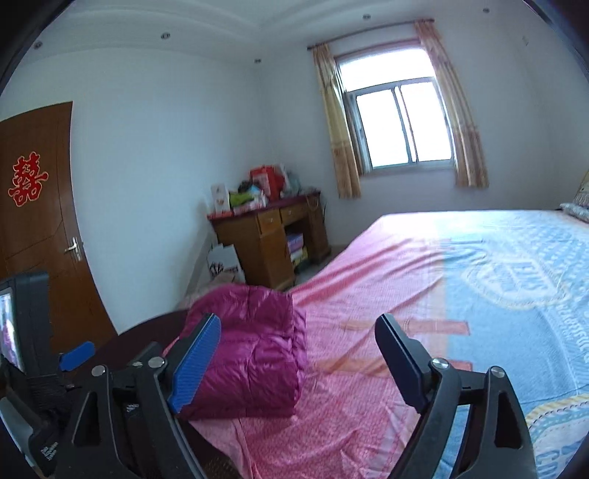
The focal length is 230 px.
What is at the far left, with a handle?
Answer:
A brown door
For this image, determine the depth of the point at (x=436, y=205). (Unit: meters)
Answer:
1.87
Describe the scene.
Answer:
This is a bedroom with pale walls, a brown door and a bright window with patterned curtains. A bed with a pink and blue cover fills the right side, with a puffy purple item near its edge, and a cluttered wooden desk stands in the corner. Black gripper parts with blue pads show in the foreground.
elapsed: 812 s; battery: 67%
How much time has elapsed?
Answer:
812 s
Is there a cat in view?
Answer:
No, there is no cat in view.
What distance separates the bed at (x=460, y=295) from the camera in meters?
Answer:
0.43
